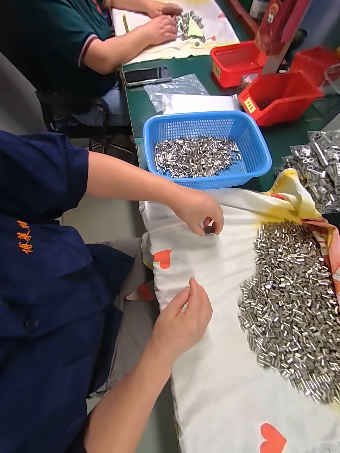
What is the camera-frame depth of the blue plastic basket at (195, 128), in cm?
38.8
